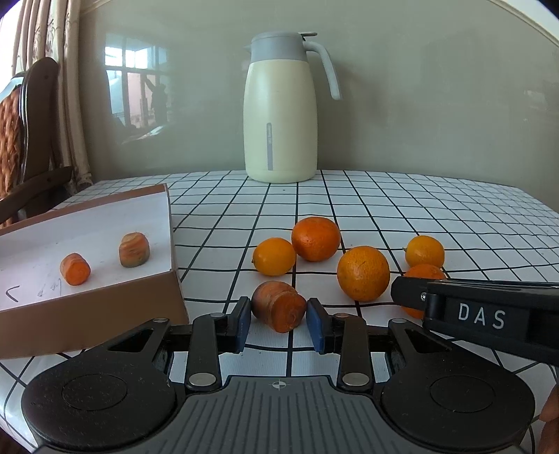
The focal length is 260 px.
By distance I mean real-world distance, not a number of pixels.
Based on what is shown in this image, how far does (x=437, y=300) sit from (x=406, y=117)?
0.534 metres

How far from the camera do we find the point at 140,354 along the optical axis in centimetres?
6.6

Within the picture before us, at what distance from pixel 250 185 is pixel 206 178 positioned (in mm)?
109

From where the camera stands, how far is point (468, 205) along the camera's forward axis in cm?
35.3

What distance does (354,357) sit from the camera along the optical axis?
0.071m

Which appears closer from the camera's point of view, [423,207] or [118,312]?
[118,312]

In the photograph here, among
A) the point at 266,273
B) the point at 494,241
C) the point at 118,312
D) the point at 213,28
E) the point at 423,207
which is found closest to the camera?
the point at 118,312

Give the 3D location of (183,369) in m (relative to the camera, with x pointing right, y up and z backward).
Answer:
(-0.053, -0.071, -0.126)

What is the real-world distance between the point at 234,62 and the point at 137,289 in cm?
52.0

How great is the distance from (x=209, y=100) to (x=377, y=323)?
54.1 cm

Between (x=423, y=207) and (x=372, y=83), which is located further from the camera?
(x=372, y=83)

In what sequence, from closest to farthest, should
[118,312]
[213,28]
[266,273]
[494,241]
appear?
1. [118,312]
2. [266,273]
3. [494,241]
4. [213,28]

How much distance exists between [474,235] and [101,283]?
414 mm

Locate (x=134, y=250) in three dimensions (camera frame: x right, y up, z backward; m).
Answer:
(-0.133, -0.008, -0.214)

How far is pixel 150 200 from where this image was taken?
0.981 feet

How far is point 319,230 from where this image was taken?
21.3 cm

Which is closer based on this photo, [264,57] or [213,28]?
[264,57]

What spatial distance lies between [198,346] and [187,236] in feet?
0.707

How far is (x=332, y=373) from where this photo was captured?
0.129 metres

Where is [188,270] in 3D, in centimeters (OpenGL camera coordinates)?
(-8.0, -2.5, -22.0)

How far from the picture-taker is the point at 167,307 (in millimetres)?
146

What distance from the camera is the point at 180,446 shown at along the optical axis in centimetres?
3.7

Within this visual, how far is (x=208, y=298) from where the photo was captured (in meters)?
0.187
